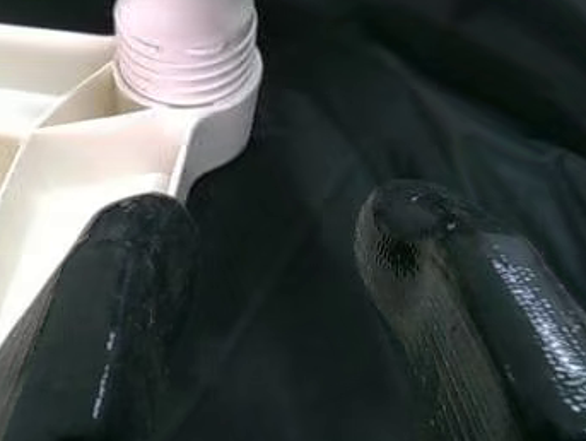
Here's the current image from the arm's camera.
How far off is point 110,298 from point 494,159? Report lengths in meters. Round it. ~0.25 meters
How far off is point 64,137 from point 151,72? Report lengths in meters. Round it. ~0.04 meters
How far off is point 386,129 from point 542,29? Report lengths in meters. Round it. ~0.09 meters
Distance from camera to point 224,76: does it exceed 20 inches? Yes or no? No.
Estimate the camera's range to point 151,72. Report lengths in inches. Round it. Somewhere near 9 inches.
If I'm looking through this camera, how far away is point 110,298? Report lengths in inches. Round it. That's 3 inches.
